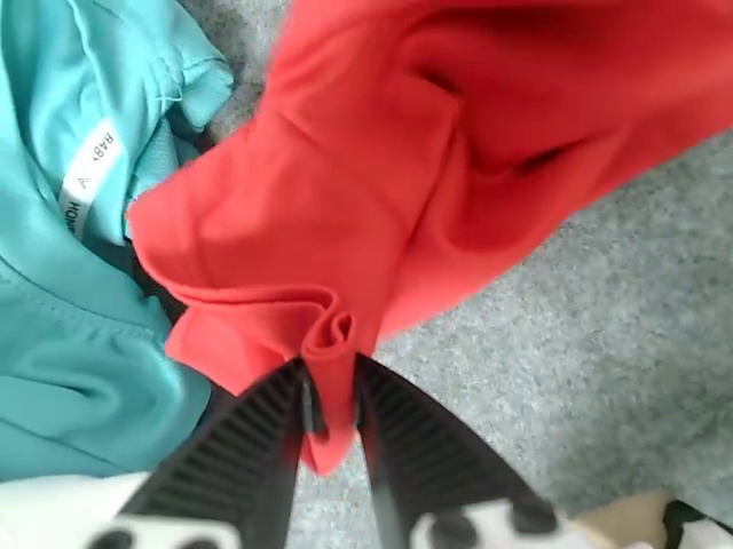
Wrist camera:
Say which is nearer to the lens: pixel 215,394 or pixel 68,345. Tell me briefly. -> Looking at pixel 215,394 and pixel 68,345, the camera sits closer to pixel 68,345.
Could you tell me how far apart the teal shirt at 69,240 and pixel 56,196 really are? Tell me briefly. -> Between the teal shirt at 69,240 and pixel 56,196, the distance is 16 mm.
Let me know the depth of the teal shirt at 69,240. Tell me briefly. -> From the lens, the teal shirt at 69,240 is about 167 mm away.
Pixel 102,475: less than 200 mm from camera? -> Yes.
Quick one: depth of pixel 653,231? Tell me briefly. -> In camera coordinates, pixel 653,231 has a depth of 175 mm.
How far apart, point to point, are pixel 215,394 and pixel 134,341? Tell me briefly. -> The direct distance between pixel 215,394 and pixel 134,341 works out to 36 mm.
i need the depth for pixel 134,341
Tell me briefly. -> The depth of pixel 134,341 is 169 mm.
